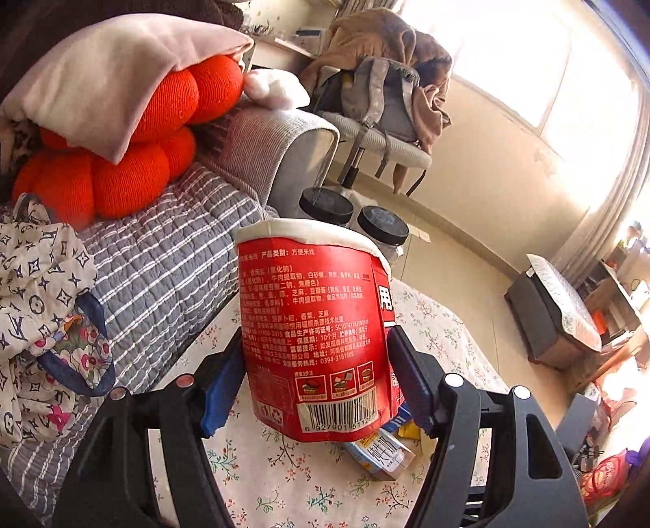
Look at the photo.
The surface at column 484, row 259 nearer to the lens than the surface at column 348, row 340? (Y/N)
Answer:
N.
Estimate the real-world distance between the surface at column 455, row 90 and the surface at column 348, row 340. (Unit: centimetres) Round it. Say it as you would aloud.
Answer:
One hundred eighty-four centimetres.
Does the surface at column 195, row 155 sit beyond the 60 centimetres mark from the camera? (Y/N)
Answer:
N.
